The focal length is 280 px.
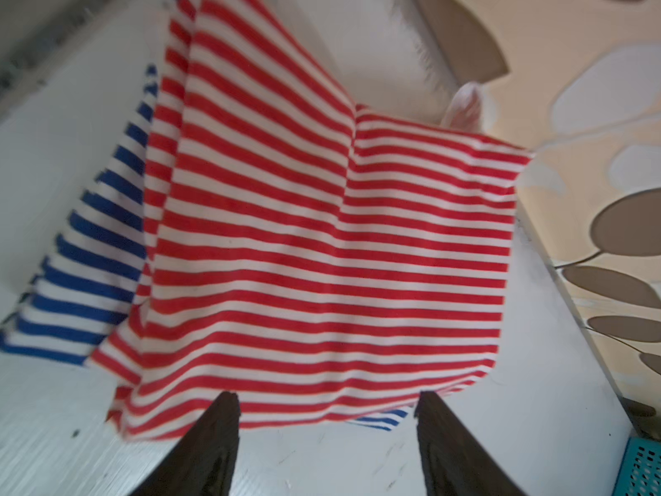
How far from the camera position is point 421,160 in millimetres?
163

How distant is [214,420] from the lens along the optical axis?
3.03 inches

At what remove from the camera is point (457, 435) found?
72 mm

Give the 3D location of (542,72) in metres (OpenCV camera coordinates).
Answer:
(0.167, -0.130, 0.220)

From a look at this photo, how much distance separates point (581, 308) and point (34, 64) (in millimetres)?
624

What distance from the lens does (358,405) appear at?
16.0 cm

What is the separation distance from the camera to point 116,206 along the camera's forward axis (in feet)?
0.36

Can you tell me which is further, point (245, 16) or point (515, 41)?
point (515, 41)

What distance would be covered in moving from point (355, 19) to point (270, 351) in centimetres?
20.2

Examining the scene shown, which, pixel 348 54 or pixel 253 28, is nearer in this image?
pixel 253 28

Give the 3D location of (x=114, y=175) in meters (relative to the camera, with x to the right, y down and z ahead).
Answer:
(-0.086, -0.027, 0.110)

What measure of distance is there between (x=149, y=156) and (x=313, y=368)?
0.12 meters

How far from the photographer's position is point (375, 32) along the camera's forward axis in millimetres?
195

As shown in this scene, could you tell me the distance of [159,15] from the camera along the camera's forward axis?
0.440 feet

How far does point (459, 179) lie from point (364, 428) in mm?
186

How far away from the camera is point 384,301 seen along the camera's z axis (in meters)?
0.17

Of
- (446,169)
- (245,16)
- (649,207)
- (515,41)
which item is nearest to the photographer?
(245,16)

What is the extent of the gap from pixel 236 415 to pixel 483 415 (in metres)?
0.31

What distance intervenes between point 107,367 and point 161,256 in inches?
1.92

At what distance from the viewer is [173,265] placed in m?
0.11

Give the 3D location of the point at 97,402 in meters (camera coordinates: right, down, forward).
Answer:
(-0.113, 0.070, 0.135)

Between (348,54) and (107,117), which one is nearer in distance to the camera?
(107,117)

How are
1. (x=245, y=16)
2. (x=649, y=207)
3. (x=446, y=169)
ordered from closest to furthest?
1. (x=245, y=16)
2. (x=446, y=169)
3. (x=649, y=207)
